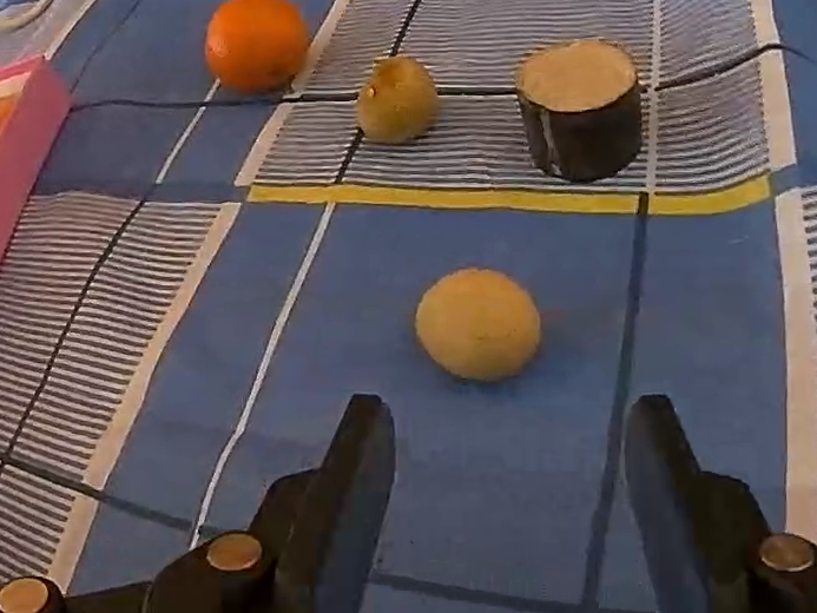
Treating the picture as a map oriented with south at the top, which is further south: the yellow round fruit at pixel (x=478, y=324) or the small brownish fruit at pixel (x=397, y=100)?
the small brownish fruit
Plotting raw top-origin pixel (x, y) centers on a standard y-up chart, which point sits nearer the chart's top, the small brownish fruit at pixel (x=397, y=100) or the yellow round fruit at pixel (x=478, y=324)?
the yellow round fruit
